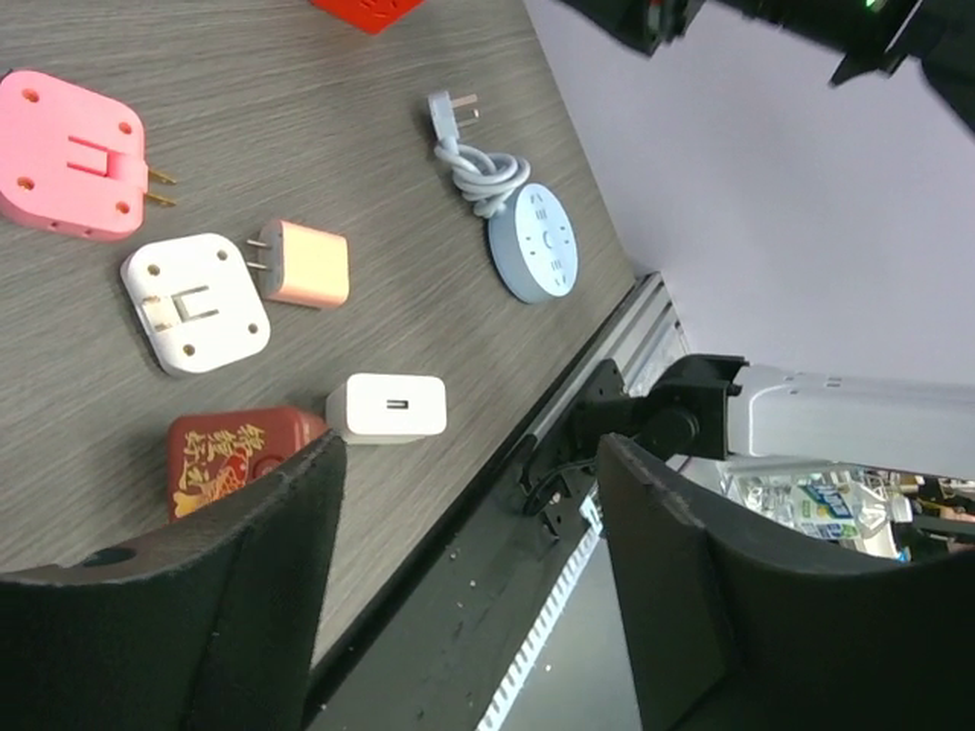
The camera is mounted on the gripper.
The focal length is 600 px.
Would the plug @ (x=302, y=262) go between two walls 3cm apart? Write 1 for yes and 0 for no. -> 0
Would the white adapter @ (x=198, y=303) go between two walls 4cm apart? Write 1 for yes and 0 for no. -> 0
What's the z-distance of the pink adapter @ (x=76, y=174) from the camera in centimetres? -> 25.7cm
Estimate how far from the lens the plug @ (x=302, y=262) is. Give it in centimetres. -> 32.7cm
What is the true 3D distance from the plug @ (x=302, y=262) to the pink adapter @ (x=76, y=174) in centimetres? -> 10.7cm
